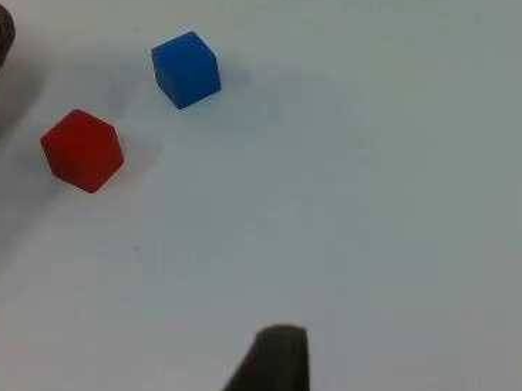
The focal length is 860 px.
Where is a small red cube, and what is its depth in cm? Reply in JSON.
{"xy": [83, 151], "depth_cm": 46.3}
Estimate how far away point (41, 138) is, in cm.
46.7
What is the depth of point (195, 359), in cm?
41.6
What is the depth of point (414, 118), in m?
0.52
